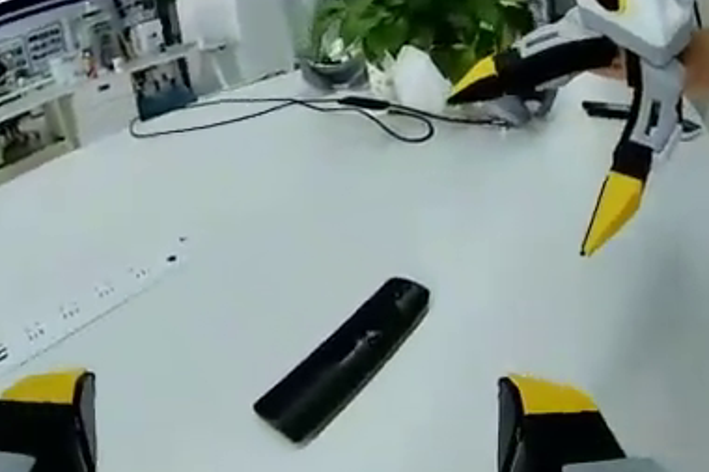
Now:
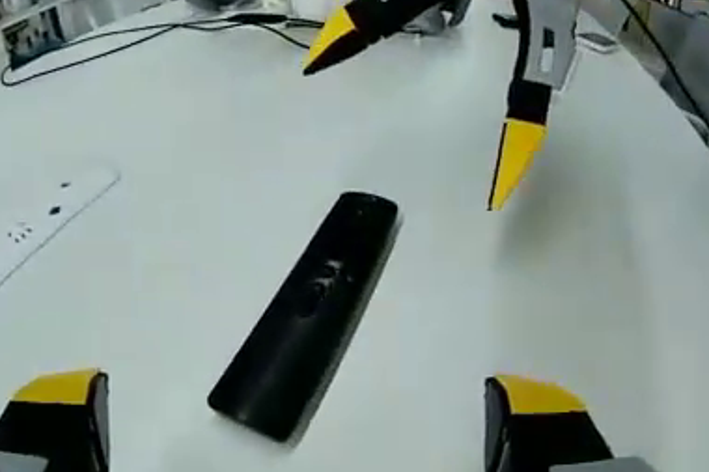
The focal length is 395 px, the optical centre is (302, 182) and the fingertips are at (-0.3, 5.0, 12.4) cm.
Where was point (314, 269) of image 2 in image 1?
[352, 331]
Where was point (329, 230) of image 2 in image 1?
[373, 304]
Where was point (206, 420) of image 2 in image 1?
[249, 421]
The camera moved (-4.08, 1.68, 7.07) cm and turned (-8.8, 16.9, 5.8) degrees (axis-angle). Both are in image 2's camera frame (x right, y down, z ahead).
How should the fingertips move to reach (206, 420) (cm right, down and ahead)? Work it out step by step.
In image 1: (249, 421)
Lens distortion: too large to triangulate
Depth by eye ≈ 14.5 cm
Right of the camera ≈ -4.2 cm
Down from the camera ≈ 10.3 cm
Offset = (right, down, depth) - fingertips = (-4.2, 10.3, 14.5) - (-0.3, 5.0, 12.4) = (-3.9, 5.3, 2.1) cm
Would the fingertips close on that exact spot? no
